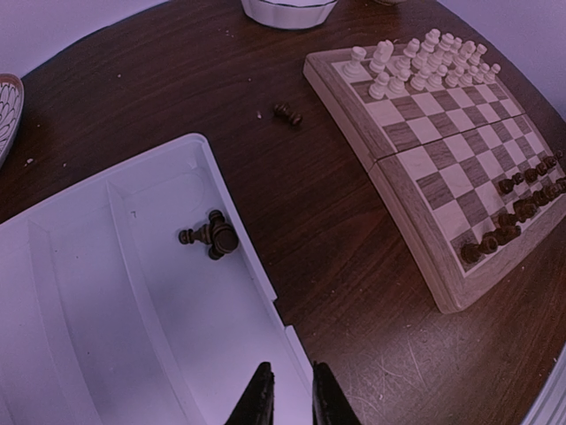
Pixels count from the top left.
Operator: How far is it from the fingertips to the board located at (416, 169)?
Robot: 208 mm
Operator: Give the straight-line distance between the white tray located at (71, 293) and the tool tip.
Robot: 200 mm
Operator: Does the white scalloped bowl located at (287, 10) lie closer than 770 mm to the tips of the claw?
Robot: yes
